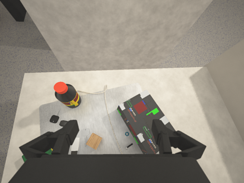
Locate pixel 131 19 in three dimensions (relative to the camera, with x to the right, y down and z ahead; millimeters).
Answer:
(48, -384, 562)

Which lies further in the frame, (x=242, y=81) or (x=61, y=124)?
(x=242, y=81)

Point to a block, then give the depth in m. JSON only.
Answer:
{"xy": [94, 141], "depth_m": 0.321}

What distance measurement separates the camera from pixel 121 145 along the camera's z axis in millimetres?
360

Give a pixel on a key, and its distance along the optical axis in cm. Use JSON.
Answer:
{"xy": [85, 134], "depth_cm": 35.3}

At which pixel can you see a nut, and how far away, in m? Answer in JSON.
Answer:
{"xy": [125, 134], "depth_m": 0.369}

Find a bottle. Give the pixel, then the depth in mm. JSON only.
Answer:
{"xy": [67, 94], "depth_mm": 291}

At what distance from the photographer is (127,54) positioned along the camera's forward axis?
2.673ft

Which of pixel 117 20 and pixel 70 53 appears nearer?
pixel 117 20

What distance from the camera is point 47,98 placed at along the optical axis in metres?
0.381

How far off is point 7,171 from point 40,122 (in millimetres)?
140

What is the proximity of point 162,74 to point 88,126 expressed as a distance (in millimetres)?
392

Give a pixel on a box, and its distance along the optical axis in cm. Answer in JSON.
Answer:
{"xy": [142, 120], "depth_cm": 34.2}

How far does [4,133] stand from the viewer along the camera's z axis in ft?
3.435

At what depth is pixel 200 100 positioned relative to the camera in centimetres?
47.8

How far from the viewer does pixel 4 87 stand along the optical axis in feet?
3.953

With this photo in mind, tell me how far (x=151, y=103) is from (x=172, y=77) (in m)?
0.223

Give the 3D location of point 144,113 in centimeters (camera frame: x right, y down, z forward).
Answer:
(7.6, 7.2, 35.3)

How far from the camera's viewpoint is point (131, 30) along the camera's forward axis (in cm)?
62.3

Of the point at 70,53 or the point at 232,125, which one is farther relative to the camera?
the point at 70,53

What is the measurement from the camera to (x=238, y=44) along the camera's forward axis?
42.8 cm

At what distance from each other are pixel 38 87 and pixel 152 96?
450mm

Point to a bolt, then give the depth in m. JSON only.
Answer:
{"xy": [128, 146], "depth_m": 0.356}
